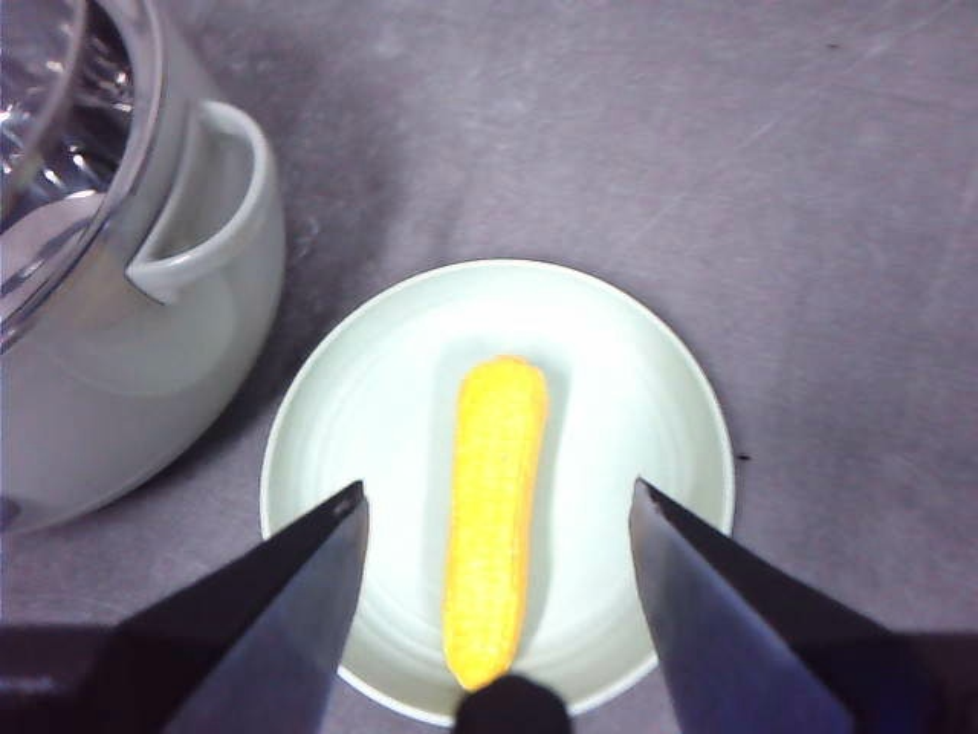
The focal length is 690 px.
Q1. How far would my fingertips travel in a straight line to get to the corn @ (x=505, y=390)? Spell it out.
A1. fifteen centimetres

